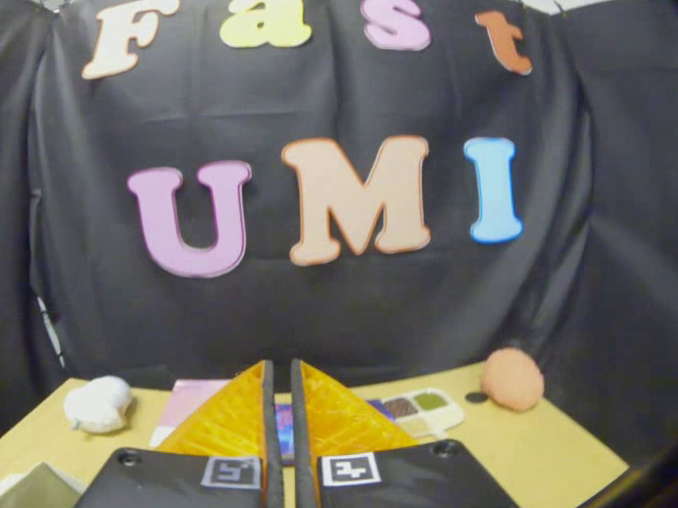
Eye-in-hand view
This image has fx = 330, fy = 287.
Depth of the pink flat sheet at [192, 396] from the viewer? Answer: Maybe 21.4 in.
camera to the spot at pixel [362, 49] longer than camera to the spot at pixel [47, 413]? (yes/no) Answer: Yes.
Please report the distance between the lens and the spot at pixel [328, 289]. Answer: About 31.8 in.
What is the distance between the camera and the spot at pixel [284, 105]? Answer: It's roughly 27.6 in from the lens.
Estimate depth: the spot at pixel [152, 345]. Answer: I'd estimate 30.6 in.
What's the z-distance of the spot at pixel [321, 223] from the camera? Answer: 30.3 in.
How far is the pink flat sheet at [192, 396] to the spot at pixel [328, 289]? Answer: Approximately 16.6 in.
